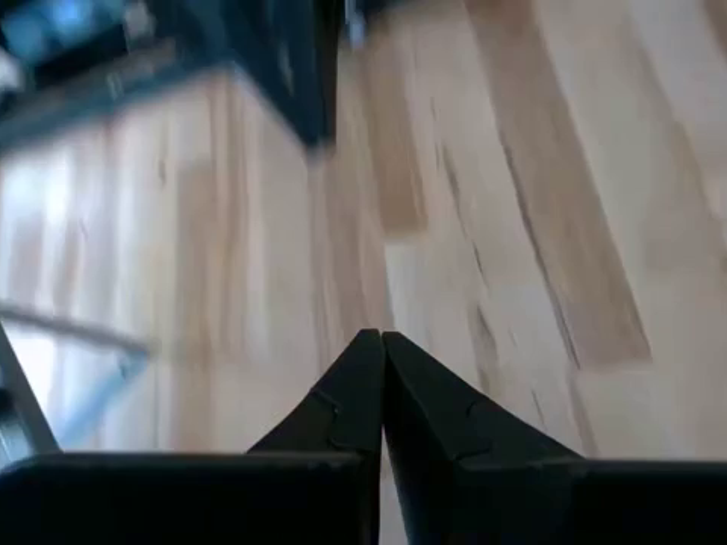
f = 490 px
How far are the point at (159, 230) and the point at (656, 99) from each other, in meters? Digits only.
0.369
The point at (81, 71) — depth, in meters? Digits only.
0.476
Between the point at (420, 494) and the point at (656, 99), which is further from where the shot was taken?
point at (656, 99)
Report the depth difference of the point at (217, 93) with respect to the point at (652, 314). Answer in meters. Digits only.
0.167
Where along the depth axis is the point at (159, 230), counting from the camera, in meters? Digits only.
0.402
Compute the depth of the point at (120, 214) in camera coordinates. Answer in meters. Digits only.
0.424
From the point at (652, 314), how far is the point at (420, 494), in meters? Digits only.
0.243
